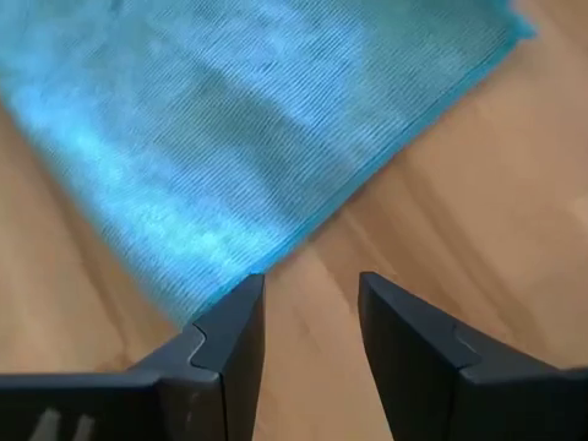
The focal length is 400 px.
**Question:** Say the depth of the spot at pixel (363, 142). Measure in centimetres.
**Answer:** roughly 16.8 cm

**Question:** i need the depth for the spot at pixel (417, 148)
Measure in centimetres.
**Answer:** roughly 16.6 cm

**Question:** Any idea how far the spot at pixel (178, 331) is from the spot at pixel (363, 142)? Measure in centimetres.
**Answer:** roughly 11.2 cm

**Question:** please estimate depth for the spot at pixel (346, 214)
Measure in centimetres.
**Answer:** roughly 16.6 cm

**Question:** Give the 3D distance separating the spot at pixel (346, 214) and the spot at pixel (417, 148). Measure in centimetres.
**Answer:** roughly 4.0 cm

**Question:** Which is farther out, the spot at pixel (353, 418) or the spot at pixel (96, 325)?
**Answer:** the spot at pixel (96, 325)

**Question:** How far is the spot at pixel (168, 224) from where the picture was taken? Measure in centimetres.
**Answer:** roughly 16.9 cm

**Question:** how far the spot at pixel (353, 418) from the spot at pixel (96, 325)
Measure in centimetres.
**Answer:** roughly 11.7 cm

